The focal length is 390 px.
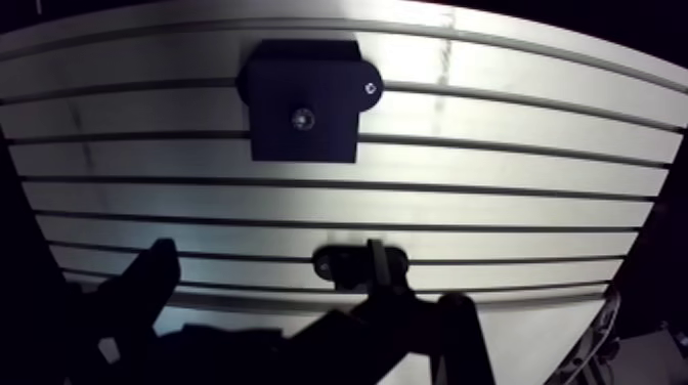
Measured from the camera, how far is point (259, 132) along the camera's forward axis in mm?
263

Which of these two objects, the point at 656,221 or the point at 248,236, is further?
the point at 656,221

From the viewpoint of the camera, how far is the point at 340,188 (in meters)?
0.375

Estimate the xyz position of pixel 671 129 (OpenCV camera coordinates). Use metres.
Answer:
(0.392, -0.087, 0.335)

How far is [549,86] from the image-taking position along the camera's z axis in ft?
1.019

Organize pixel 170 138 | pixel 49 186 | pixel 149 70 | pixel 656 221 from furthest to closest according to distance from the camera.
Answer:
pixel 656 221 > pixel 49 186 > pixel 170 138 > pixel 149 70

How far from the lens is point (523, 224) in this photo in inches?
15.91

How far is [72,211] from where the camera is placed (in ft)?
1.261

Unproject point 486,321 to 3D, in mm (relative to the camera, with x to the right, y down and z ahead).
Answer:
(197, 158, 484)

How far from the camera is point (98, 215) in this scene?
0.392 metres

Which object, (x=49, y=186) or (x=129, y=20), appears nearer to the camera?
(x=129, y=20)

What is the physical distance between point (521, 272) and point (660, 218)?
1975 mm

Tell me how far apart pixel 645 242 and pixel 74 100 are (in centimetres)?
248.8

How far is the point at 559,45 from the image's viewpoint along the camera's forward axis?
28.8 cm

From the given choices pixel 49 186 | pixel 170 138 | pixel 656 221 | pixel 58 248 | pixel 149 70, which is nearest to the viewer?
pixel 149 70

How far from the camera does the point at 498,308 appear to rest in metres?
0.478

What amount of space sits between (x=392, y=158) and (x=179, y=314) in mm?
336

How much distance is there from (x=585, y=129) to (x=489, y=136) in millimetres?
109

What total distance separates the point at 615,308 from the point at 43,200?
0.819m

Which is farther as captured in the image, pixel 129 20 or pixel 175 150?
pixel 175 150

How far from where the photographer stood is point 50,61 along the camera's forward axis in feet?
0.926

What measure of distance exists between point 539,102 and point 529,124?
23mm

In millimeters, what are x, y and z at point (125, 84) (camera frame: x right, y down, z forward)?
(-197, -109, 310)
